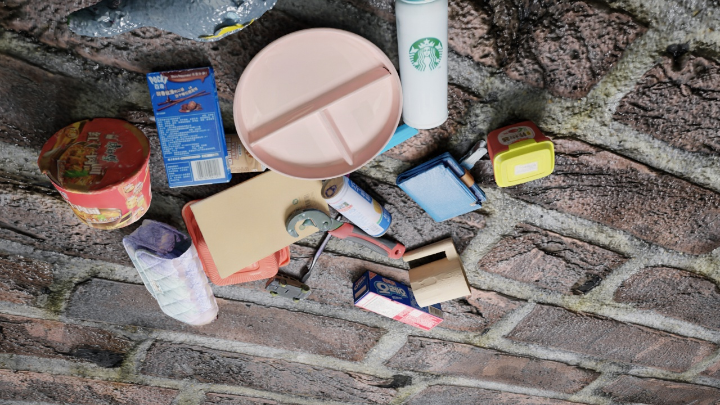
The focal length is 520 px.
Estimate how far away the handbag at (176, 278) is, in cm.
89.4
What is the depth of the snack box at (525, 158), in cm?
80.9
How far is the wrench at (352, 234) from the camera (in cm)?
91.7
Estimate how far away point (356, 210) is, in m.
0.842
